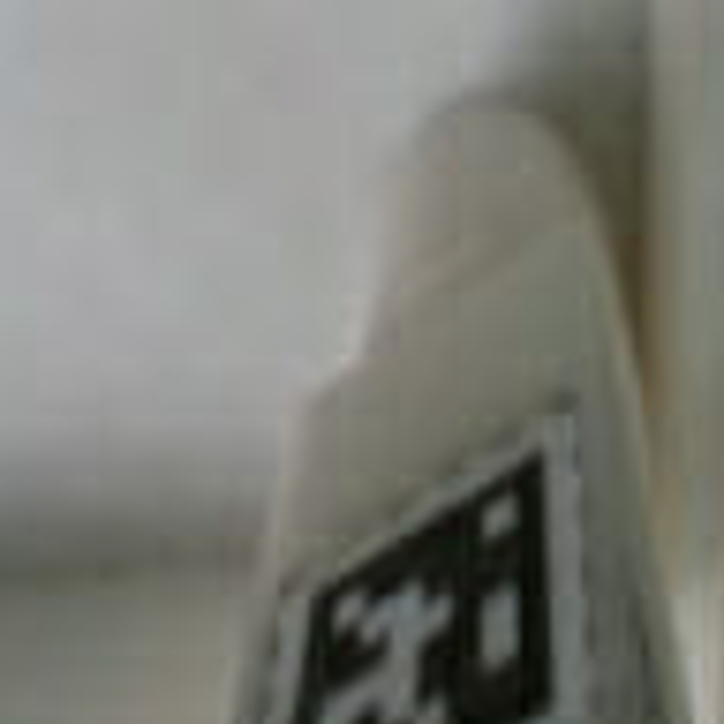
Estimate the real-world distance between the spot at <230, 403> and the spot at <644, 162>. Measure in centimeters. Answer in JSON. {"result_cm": 5.5}
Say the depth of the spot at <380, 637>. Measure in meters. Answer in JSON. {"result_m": 0.089}
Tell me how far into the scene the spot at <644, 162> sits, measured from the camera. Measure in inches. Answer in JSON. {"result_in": 5.7}
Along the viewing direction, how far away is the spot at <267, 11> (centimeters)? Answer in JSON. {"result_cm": 14.2}
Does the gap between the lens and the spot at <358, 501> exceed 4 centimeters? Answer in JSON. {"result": true}
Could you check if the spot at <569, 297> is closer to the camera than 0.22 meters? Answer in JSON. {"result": true}
